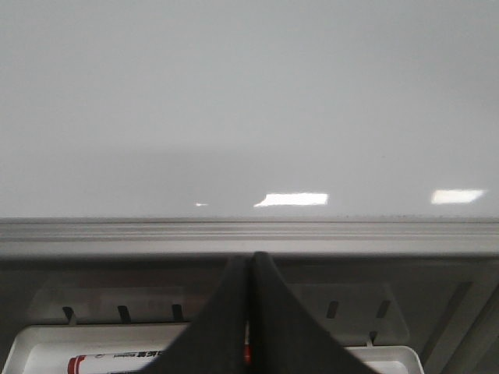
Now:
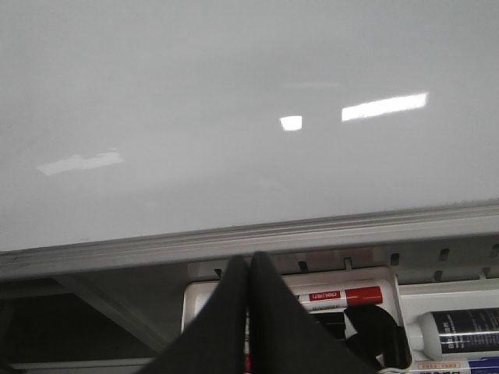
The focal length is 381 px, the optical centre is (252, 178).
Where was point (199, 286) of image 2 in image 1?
[40, 332]
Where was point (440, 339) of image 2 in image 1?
out of view
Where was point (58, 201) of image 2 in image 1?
out of view
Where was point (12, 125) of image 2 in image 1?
out of view
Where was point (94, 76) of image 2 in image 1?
out of view
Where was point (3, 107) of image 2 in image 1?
out of view
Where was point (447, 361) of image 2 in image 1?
out of view
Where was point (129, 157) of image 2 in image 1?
out of view
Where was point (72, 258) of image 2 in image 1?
out of view
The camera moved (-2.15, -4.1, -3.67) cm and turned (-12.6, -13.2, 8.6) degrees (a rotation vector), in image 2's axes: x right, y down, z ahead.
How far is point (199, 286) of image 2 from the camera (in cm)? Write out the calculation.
Same point in image 1: (40, 332)
Lens distortion: small
Corrected for the turn = (40, 332) rotated by (12.6, 13.2, -8.6) degrees = (168, 252)
Parallax in y = 252 − 286 = -34 px
Pixels from centre = 252 − 178 = 74 px
Depth = (focal length × move down − pixels from centre × move ahead) / parallax = (381 × (-4.1) − 74 × (-3.67)) / (-34) = (-1562.1 − (-271.58)) / (-34) = -1290.52 / (-34) = 38.0 cm
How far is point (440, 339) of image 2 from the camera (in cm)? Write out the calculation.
Same point in image 1: out of view, so can't triangulate
Depth by eye ≈ 31.5 cm
